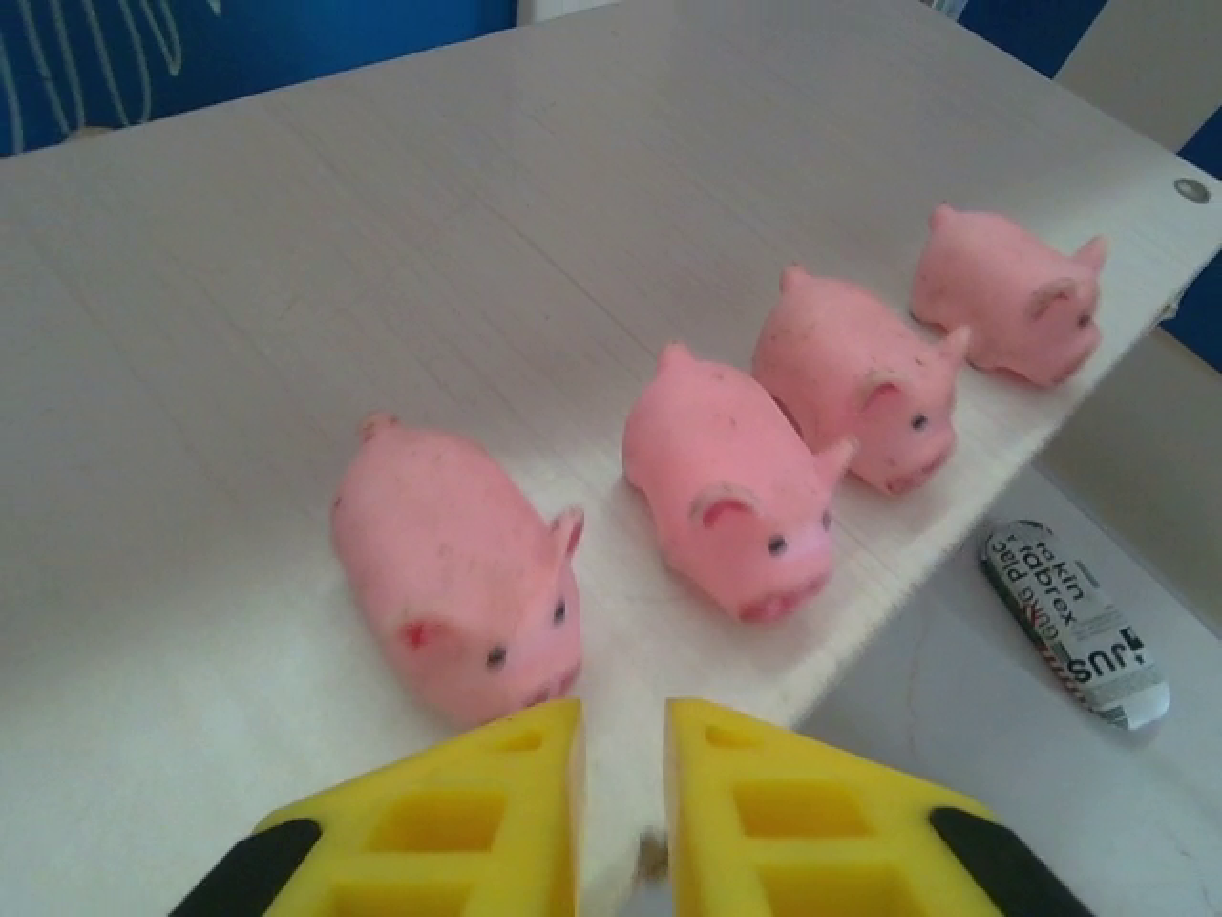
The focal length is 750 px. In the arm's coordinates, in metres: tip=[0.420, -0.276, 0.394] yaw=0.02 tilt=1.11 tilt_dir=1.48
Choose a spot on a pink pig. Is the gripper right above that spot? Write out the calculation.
Pink pig: at (461, 574)
Where the gripper would land: (590, 788)
Offset right in the image ≈ -0.023 m
Offset up in the image ≈ 0.020 m
Image right, in the arm's axes = (cos(yaw), sin(yaw)) = (cos(0.02), sin(0.02)) = (1.000, 0.020)
Image up, in the arm's axes = (-sin(yaw), cos(yaw)) = (-0.020, 1.000)
Move = offset right * image right + offset up * image up = -0.023 * (1.000, 0.020) + 0.020 * (-0.020, 1.000) = (-0.023, 0.020) m
Goal = tip + move = (0.420, -0.276) + (-0.023, 0.020) = (0.397, -0.256) m
Distance to move = sqrt((-0.023)^2 + 0.020^2) = 0.030 m
Lined up (within 0.02 m)? 0.030 >= 0.02, so no
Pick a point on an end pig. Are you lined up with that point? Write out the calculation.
End pig: at (1024, 297)
Where the gripper would land: (590, 788)
Offset right in the image ≈ 0.093 m
Offset up in the image ≈ 0.100 m
Image right, in the arm's axes = (cos(yaw), sin(yaw)) = (cos(0.02), sin(0.02)) = (1.000, 0.020)
Image up, in the arm's axes = (-sin(yaw), cos(yaw)) = (-0.020, 1.000)
Move = offset right * image right + offset up * image up = 0.093 * (1.000, 0.020) + 0.100 * (-0.020, 1.000) = (0.091, 0.102) m
Goal = tip + move = (0.420, -0.276) + (0.091, 0.102) = (0.511, -0.174) m
Distance to move = sqrt(0.091^2 + 0.102^2) = 0.137 m
Lined up (within 0.02 m)? 0.137 >= 0.02, so no
